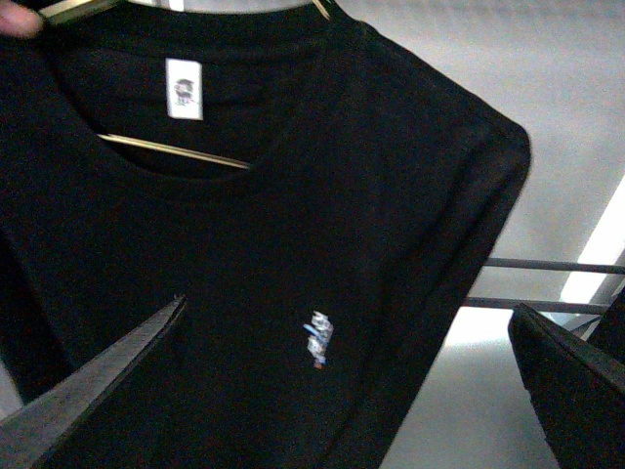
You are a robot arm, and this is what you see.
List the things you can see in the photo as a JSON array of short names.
["black top", "thin hanger", "white neck label", "small chest logo", "dark horizontal rails", "dark gripper fingers"]

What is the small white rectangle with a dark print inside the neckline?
A clothing label

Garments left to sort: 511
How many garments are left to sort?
There are 511 garments left to sort.

The spot at (90,160) is how far from the small chest logo at (317,338)? Roughly is fine.
186 millimetres

Tell me how far into the scene the spot at (93,169) sits, measured from the camera. Roughly is fine.
224 millimetres

Please tell me the depth of the small chest logo at (317,338) as seen from the camera. Roughly is fine.
283 millimetres

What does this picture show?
A black top with a small pale chest logo hangs on a thin hanger in front of a pale grey background with dark rails.

